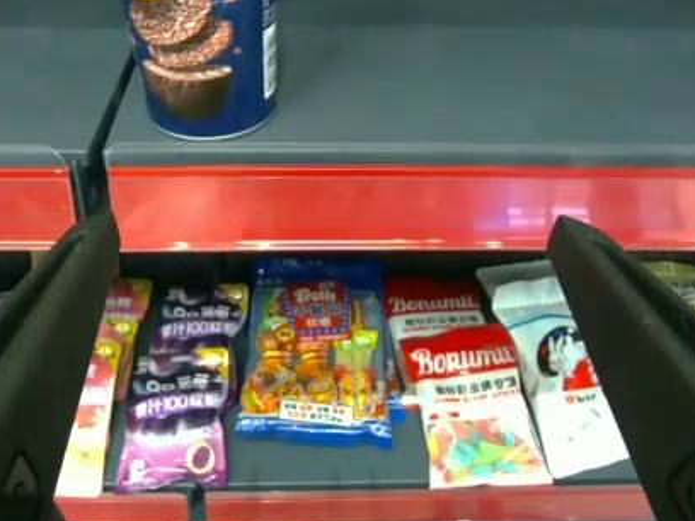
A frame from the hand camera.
**Question:** From where the camera stands, is the spot at (486,407) or the spot at (416,159) closer? Answer in a sentence.
**Answer:** I'd say the spot at (416,159).

**Question:** What's the distance from my viewpoint to the spot at (45,372)? Tell me briefly.
**Answer:** Close to 8 cm.

**Question:** If you measured from the camera, would the spot at (155,114) or the spot at (21,424) be closer? Answer in a sentence.
**Answer:** The closer one is the spot at (21,424).

